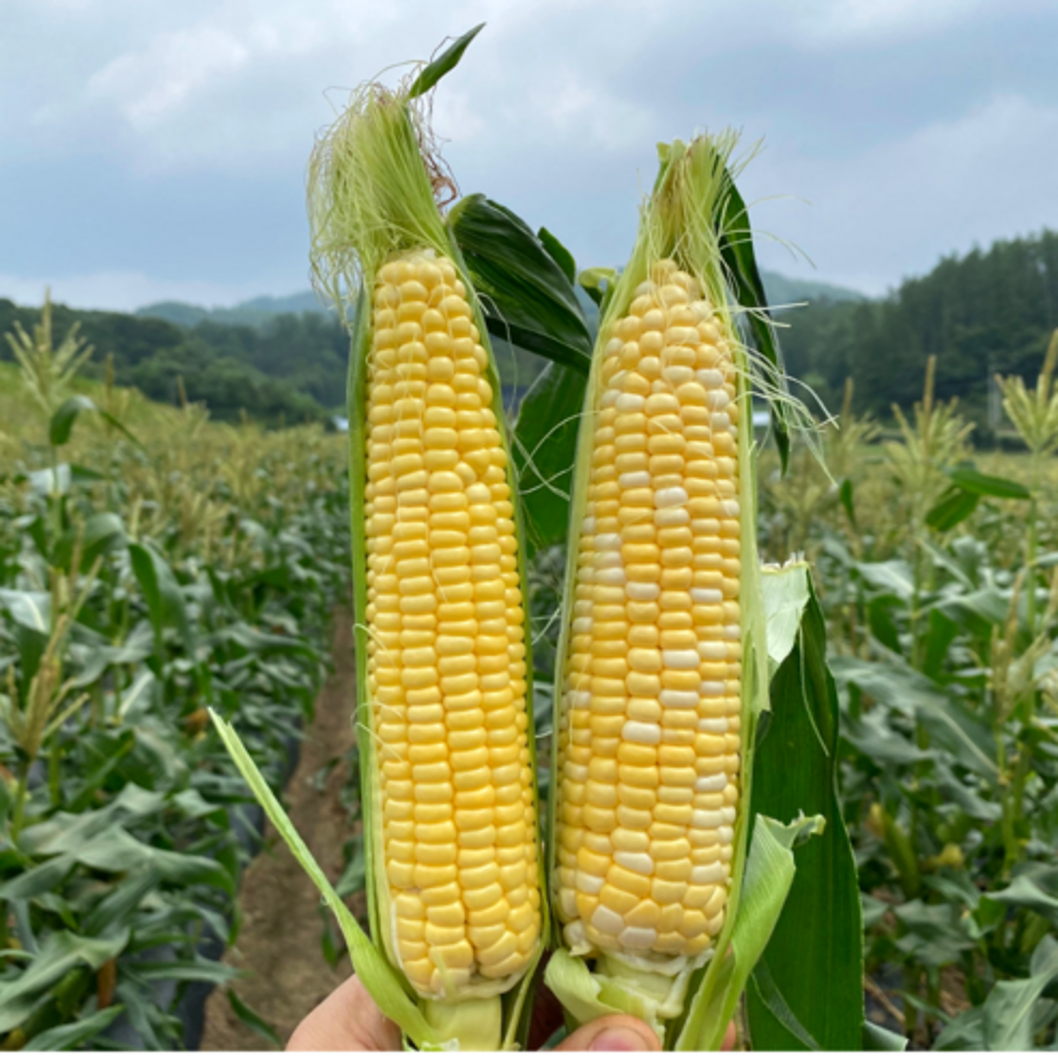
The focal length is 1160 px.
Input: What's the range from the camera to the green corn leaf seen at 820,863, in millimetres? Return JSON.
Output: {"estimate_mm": 313}
